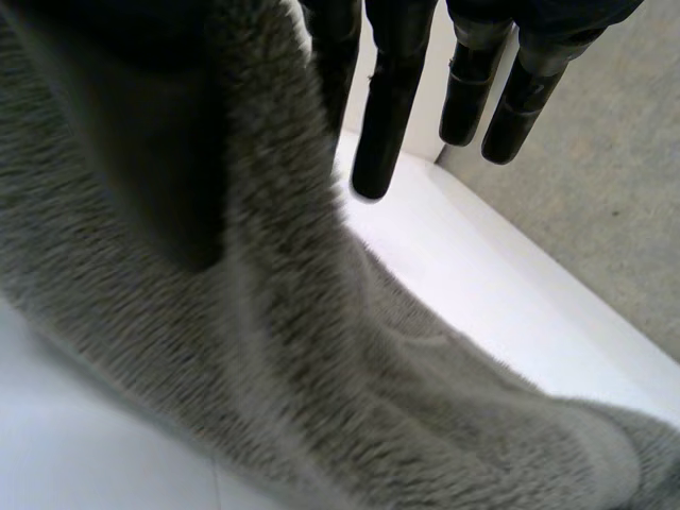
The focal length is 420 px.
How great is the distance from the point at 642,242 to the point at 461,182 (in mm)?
338

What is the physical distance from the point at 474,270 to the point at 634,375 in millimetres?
177

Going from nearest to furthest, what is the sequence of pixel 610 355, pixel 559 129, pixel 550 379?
pixel 550 379, pixel 610 355, pixel 559 129

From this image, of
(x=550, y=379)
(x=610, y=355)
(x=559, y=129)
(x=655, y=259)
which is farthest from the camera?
(x=559, y=129)

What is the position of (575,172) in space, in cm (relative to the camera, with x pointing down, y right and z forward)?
(-11.7, 35.6, 61.8)

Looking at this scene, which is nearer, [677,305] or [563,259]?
[677,305]

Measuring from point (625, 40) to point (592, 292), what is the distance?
0.36m

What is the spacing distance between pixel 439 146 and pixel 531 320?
0.52 m

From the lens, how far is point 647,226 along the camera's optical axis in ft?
1.73

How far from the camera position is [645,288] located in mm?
517

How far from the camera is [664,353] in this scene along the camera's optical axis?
483 millimetres

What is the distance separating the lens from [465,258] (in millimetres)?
462

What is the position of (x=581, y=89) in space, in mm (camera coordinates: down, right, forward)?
(-246, 373, 630)

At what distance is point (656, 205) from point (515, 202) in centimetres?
20.5

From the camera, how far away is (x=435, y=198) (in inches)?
24.40

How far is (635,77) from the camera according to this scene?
0.57 m

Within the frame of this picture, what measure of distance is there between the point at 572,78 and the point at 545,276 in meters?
0.34

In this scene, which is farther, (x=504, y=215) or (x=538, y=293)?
(x=504, y=215)

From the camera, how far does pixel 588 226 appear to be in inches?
23.23

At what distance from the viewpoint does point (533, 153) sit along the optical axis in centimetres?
68.4

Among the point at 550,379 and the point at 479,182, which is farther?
the point at 479,182

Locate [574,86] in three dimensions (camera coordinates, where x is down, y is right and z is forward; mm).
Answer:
(-256, 369, 643)

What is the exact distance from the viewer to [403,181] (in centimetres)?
61.9
